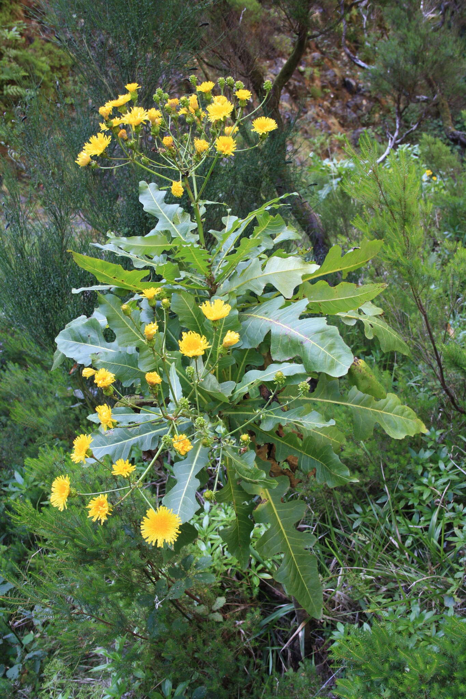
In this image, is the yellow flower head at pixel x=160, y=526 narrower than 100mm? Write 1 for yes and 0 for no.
1
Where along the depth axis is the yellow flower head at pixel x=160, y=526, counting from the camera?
~725mm
